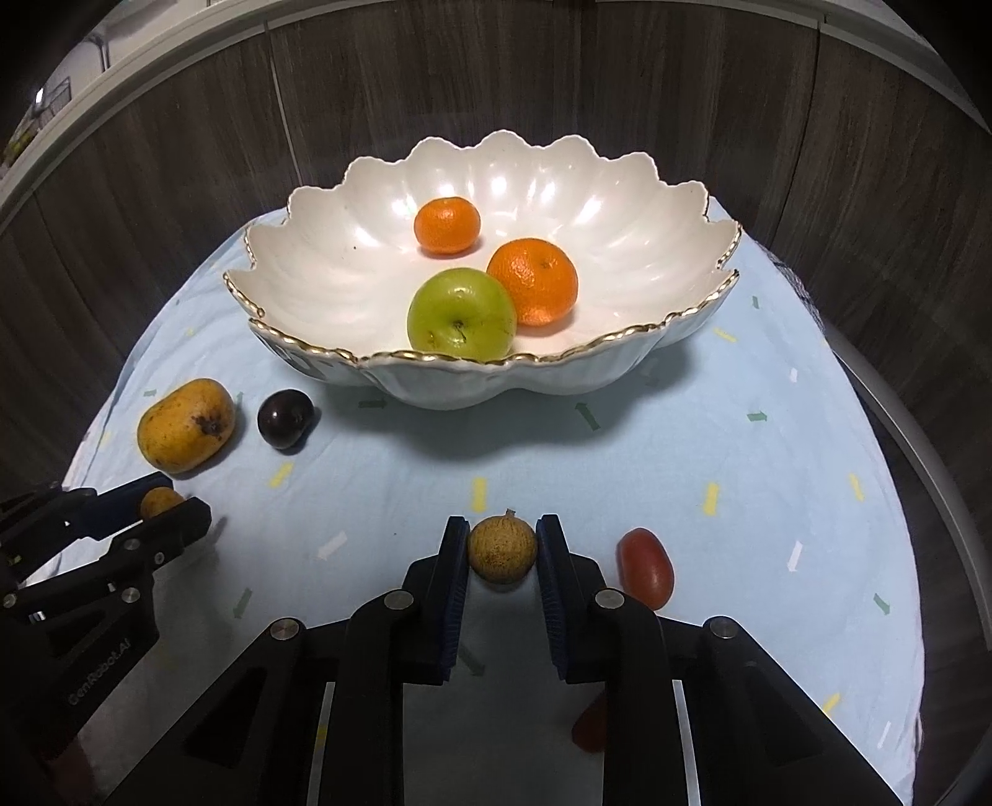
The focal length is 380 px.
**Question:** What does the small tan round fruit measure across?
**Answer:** approx. 0.023 m

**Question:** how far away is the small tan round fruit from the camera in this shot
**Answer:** approx. 0.107 m

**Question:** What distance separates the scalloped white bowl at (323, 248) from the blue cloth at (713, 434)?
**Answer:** approx. 0.268 m

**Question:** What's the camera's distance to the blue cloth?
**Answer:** approx. 0.159 m

